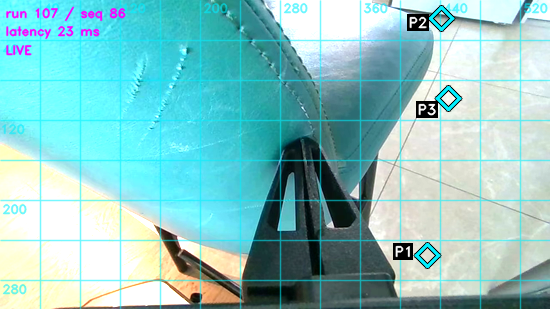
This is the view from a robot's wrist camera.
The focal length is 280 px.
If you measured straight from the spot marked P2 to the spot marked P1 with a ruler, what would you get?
1.452 m or so.
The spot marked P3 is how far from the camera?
The camera is 1.148 m from the spot marked P3.
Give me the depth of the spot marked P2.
That's 1.574 m.
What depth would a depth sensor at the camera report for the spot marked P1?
It's 0.753 m away.
